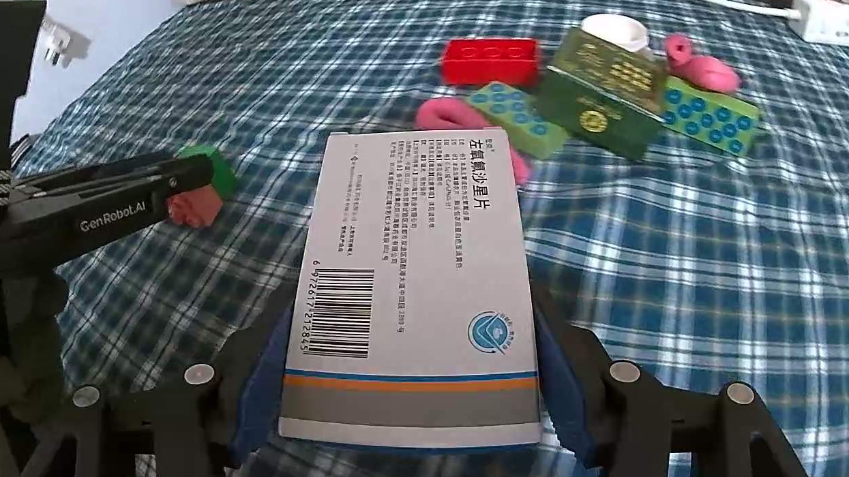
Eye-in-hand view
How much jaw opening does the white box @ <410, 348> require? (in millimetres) approx. 62 millimetres
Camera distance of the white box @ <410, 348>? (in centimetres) approx. 9.8 centimetres
